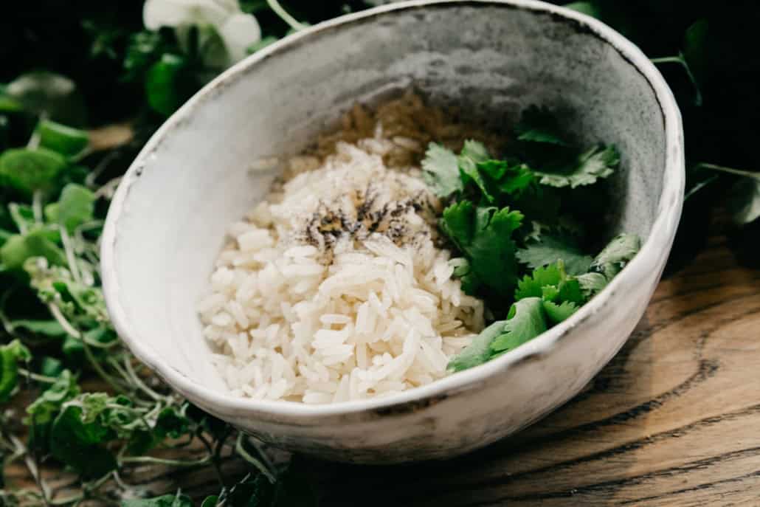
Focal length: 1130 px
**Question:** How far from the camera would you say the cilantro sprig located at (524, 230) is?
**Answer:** Around 26.3cm.

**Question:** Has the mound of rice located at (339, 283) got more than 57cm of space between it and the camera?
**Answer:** No.

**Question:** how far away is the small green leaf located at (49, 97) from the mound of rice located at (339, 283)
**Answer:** Around 16.5cm.

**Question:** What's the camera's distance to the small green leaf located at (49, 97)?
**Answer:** Around 37.0cm.

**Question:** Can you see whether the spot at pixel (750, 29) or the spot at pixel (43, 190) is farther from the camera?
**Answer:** The spot at pixel (43, 190).

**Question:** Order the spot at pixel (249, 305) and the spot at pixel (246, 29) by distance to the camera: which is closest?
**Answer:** The spot at pixel (249, 305).

